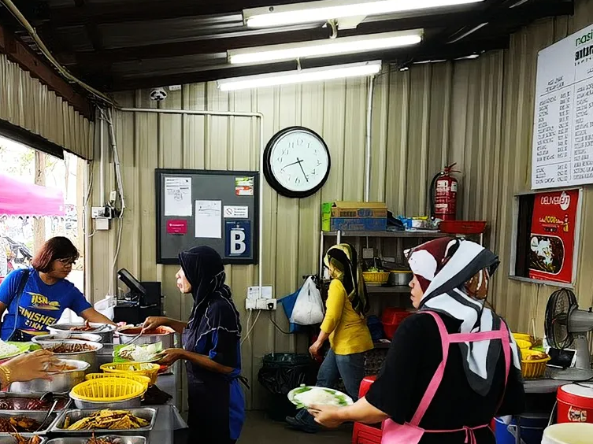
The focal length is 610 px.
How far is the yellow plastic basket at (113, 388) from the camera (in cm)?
262.3
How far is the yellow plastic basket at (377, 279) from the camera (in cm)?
539.1
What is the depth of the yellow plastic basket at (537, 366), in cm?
370.3
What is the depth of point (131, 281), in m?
5.223
